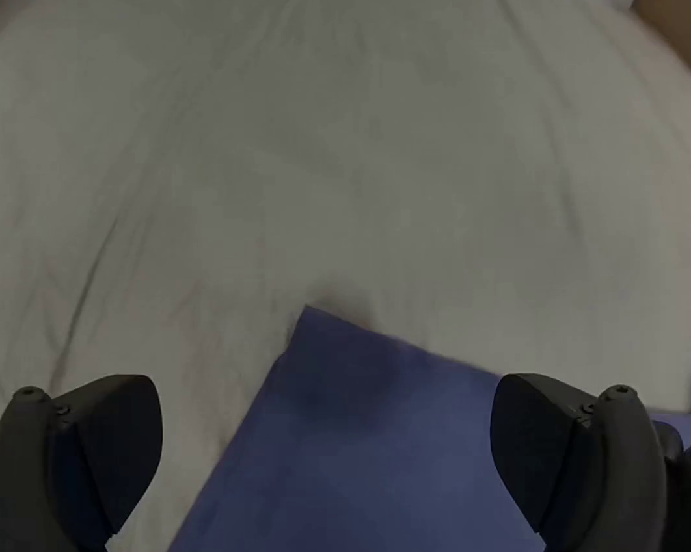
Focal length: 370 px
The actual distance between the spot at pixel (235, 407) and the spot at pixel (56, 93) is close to 0.30 metres.
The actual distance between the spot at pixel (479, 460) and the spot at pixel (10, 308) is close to 0.25 metres.
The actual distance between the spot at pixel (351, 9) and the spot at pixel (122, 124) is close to 0.27 metres.
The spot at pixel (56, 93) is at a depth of 0.23 metres.
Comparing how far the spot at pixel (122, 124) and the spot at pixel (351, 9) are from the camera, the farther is the spot at pixel (351, 9).
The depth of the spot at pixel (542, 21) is 0.38 metres.
